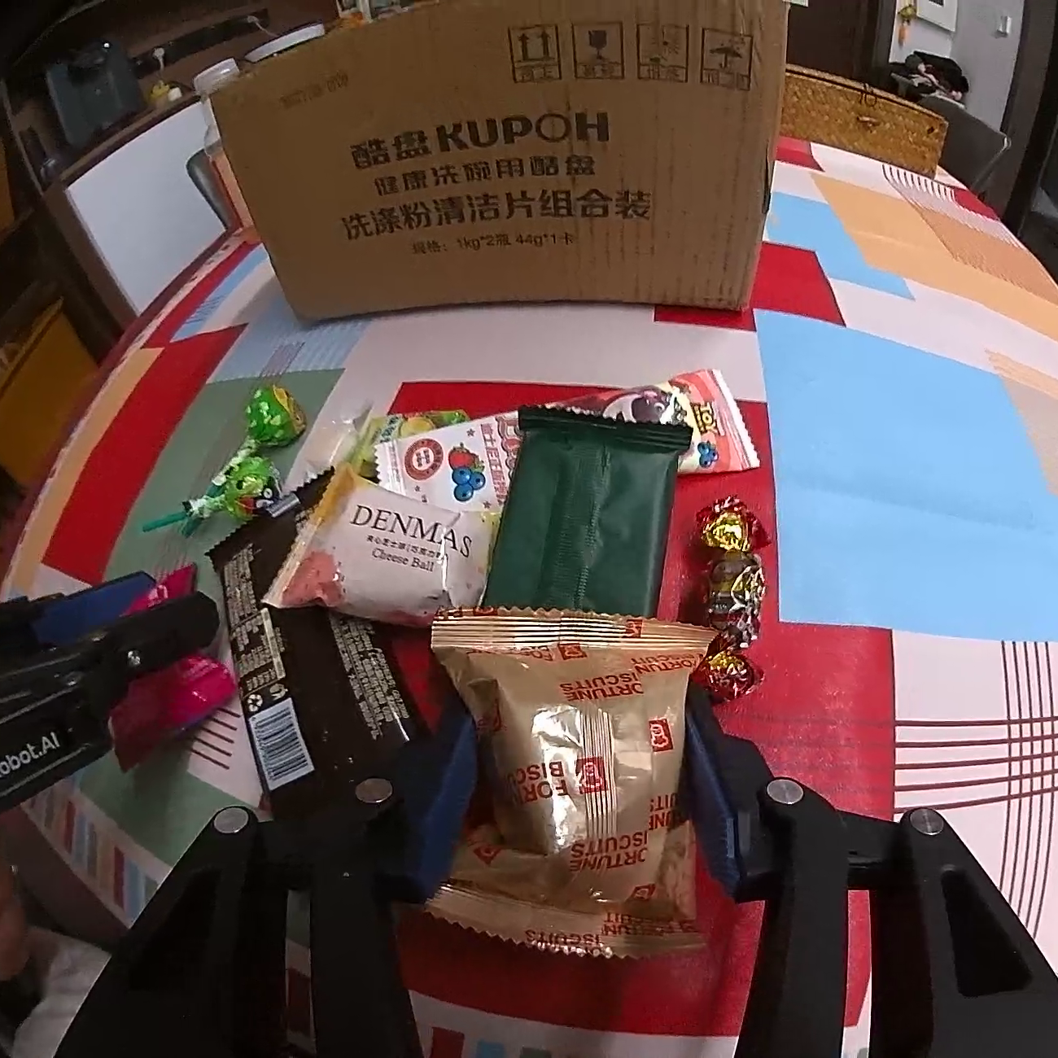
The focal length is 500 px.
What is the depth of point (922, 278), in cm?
23.2
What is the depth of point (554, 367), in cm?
19.5
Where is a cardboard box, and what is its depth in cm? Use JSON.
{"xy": [506, 155], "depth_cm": 14.3}
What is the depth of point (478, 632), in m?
0.109
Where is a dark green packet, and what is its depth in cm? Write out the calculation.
Pixel: (579, 522)
Edge pixels: (505, 500), (667, 532)
Apparent size = √((667 - 505)² + (532 - 500)²) = 165 px
Physical size ≈ 4.7 cm
Depth = focal length · physical size / apparent size = 500 · 4.7 / 165 = 14.2 cm
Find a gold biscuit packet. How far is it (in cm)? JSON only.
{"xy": [583, 774], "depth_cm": 8.8}
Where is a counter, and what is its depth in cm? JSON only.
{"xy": [937, 489], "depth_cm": 15.9}
